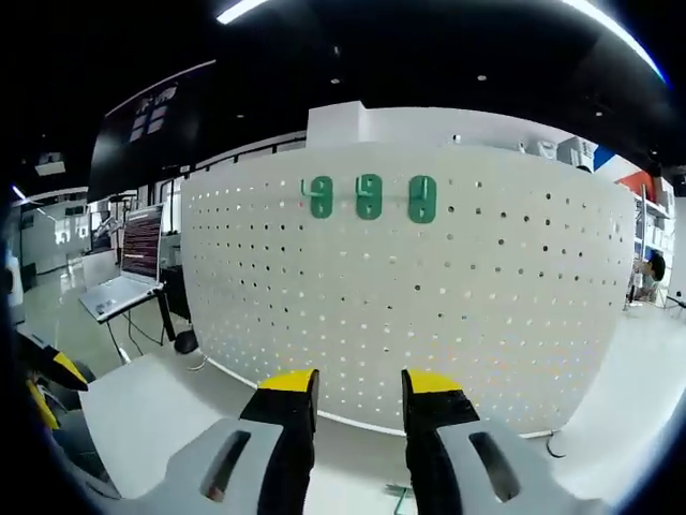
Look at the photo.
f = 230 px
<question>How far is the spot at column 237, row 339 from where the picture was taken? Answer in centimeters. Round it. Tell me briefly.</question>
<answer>The spot at column 237, row 339 lies at roughly 32 cm from the camera.</answer>
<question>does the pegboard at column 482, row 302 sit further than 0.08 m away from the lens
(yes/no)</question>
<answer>yes</answer>
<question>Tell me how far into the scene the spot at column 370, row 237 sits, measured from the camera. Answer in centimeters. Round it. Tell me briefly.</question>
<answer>The spot at column 370, row 237 lies at roughly 22 cm from the camera.</answer>
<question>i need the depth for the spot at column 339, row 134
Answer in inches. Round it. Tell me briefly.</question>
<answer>In camera coordinates, the spot at column 339, row 134 has a depth of 97 in.</answer>
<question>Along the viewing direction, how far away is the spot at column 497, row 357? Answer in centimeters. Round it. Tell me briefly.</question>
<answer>The estimated depth of the spot at column 497, row 357 from the camera is 20 cm.</answer>
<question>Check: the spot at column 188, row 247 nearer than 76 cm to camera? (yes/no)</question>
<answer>yes</answer>
